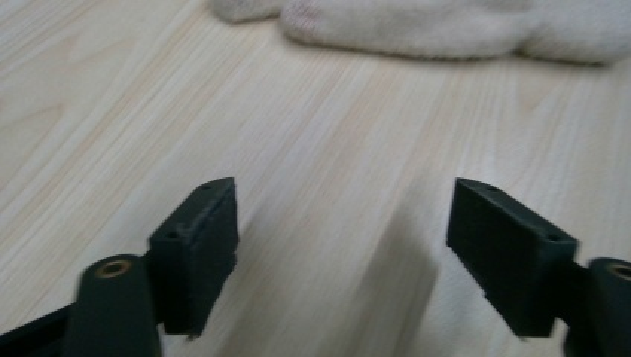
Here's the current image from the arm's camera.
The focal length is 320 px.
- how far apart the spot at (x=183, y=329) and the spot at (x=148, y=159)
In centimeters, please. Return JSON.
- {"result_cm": 7.5}
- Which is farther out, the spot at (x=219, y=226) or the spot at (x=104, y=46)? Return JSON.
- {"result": "spot at (x=104, y=46)"}
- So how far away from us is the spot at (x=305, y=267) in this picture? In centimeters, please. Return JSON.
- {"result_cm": 10.9}
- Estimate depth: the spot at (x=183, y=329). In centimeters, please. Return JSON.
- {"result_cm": 6.8}
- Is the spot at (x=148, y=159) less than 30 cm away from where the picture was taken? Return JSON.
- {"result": true}
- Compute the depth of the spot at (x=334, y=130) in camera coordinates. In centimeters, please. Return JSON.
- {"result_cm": 13.0}
